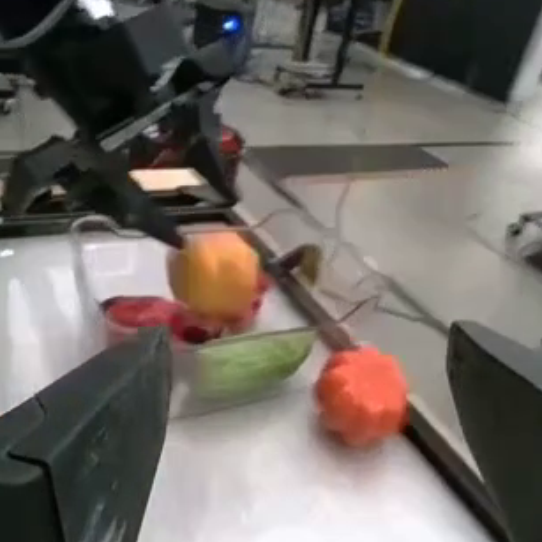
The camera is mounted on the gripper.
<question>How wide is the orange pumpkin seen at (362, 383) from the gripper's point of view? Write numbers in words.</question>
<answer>seven centimetres</answer>
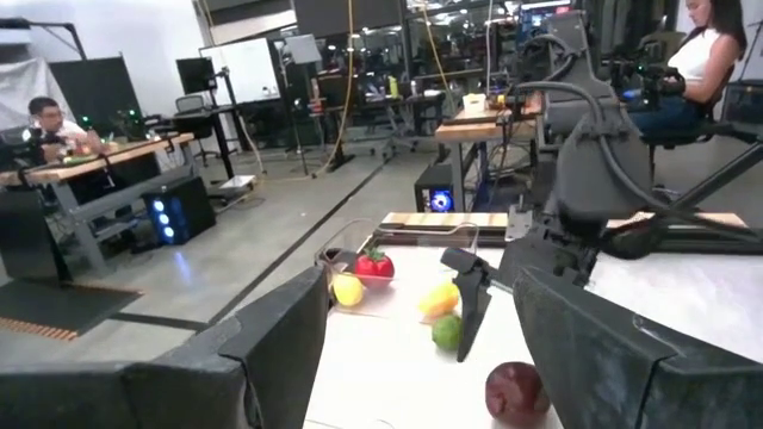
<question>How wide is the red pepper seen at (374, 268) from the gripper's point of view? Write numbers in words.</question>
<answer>seven centimetres</answer>
